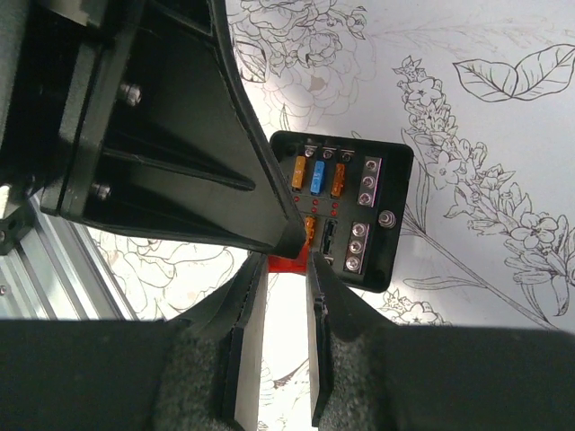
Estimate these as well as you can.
From the lens, pixel (407, 264) is about 8.8 inches away.
Seen from the camera, pixel (255, 148) lies at a depth of 4.6 inches.
The straight-line distance between pixel (512, 215) and pixel (407, 264) is 2.6 inches.
From the lens, pixel (336, 296) is about 3.7 inches away.
Relative to the camera, pixel (64, 311) sits at a depth of 12.1 inches.
As the crow flies, pixel (392, 138) to pixel (64, 311) is 12.1 inches.
Comparing how far pixel (13, 316) and pixel (392, 138) are from the camera, the farther is pixel (13, 316).
Seen from the camera, pixel (512, 215) lies at a depth of 8.2 inches.
